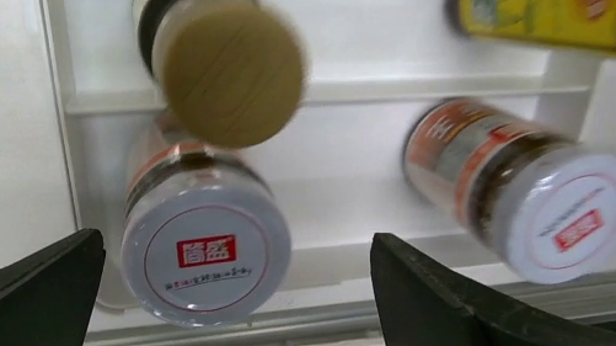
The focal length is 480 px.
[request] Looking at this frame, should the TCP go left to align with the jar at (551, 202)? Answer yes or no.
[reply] no
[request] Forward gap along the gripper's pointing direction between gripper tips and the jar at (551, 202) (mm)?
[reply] 36 millimetres or so.
